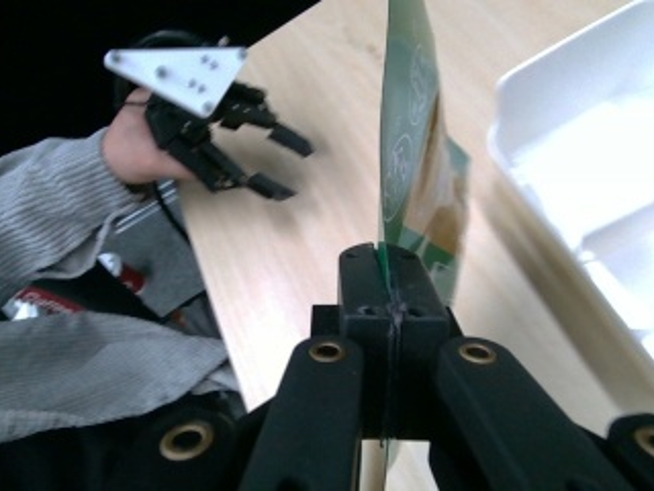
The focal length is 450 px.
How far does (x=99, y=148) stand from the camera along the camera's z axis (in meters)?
0.392

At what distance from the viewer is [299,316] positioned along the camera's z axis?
38.2 centimetres

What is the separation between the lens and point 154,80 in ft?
0.991

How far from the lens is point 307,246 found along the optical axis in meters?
0.407

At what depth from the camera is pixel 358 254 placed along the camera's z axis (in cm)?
11.8

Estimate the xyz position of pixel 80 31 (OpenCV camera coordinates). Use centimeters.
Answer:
(-37.2, -32.3, 66.9)

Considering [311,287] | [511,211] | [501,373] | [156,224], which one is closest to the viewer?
[501,373]

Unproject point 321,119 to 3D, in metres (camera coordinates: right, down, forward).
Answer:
(-0.005, -0.129, 0.458)

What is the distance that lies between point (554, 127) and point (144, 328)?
1.488 ft

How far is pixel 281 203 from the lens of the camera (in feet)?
1.427

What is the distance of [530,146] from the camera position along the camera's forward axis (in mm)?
361

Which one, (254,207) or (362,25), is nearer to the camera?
(254,207)

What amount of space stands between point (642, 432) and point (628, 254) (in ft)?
1.003

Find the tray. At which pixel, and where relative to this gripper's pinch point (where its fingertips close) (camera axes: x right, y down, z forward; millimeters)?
[634,185], offset (219, -51, 214)

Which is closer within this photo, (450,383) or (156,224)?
(450,383)

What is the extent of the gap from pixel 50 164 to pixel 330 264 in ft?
0.878

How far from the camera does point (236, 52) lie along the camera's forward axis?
32.2 cm

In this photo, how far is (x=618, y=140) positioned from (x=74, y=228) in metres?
0.485
